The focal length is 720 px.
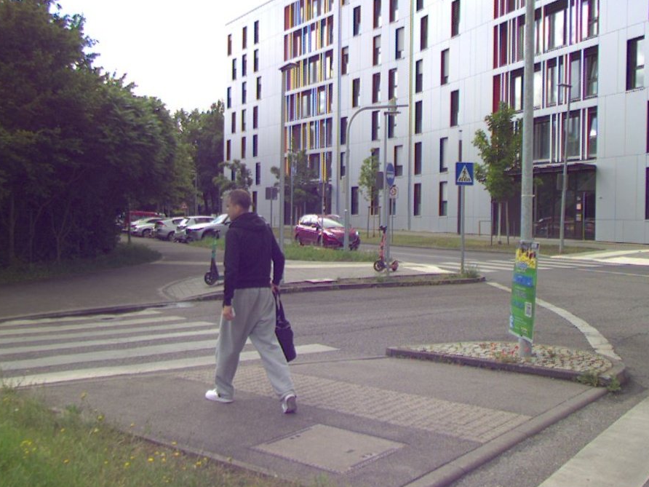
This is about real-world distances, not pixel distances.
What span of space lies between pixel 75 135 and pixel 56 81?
4.58 feet

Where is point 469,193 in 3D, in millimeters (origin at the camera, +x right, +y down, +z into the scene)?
(8900, -2987, 45442)

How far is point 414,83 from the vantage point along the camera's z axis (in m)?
51.9

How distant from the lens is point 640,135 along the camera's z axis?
32.8 metres

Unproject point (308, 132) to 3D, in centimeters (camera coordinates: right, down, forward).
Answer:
(-150, -960, 6457)

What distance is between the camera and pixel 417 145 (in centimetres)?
5184

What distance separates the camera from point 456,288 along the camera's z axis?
54.3ft

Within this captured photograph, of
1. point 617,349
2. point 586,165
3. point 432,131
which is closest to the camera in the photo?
point 617,349

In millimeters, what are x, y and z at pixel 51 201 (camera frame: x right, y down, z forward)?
(-8131, -1195, 20904)

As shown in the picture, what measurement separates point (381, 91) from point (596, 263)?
34646 millimetres

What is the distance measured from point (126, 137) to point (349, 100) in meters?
41.9

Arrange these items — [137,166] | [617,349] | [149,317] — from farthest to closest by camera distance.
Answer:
[137,166] → [149,317] → [617,349]

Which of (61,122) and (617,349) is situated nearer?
(617,349)

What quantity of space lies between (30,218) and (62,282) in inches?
200

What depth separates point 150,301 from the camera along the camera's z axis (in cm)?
1424

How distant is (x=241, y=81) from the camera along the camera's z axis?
2989 inches

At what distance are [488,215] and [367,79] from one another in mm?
18128

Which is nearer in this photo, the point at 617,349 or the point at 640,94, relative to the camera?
the point at 617,349

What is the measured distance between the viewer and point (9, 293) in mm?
14695

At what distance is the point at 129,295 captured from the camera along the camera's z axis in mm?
14925

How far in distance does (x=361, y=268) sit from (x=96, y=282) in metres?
7.32

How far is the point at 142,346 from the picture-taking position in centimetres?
898

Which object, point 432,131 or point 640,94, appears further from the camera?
point 432,131
